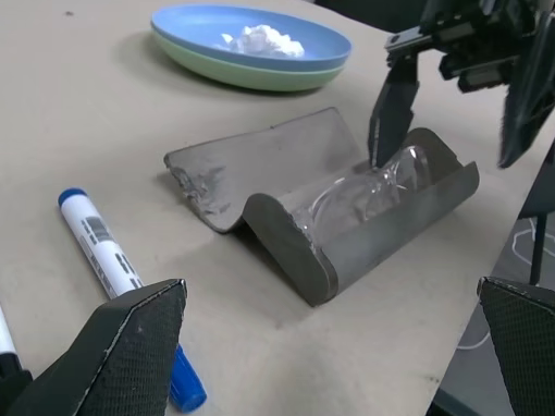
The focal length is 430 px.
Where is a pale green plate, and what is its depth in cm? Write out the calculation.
Pixel: (231, 73)
Edges: (166, 53), (326, 83)
Size in pixels = √((326 - 166)² + (83 - 53)²) = 163 px
True size ≈ 12.1 cm
Distance from the camera = focal length × true size / size in pixels = 430 × 12.1 / 163 = 31.9 cm
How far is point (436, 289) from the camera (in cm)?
18.3
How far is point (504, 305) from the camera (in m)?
0.091
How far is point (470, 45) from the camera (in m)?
0.197
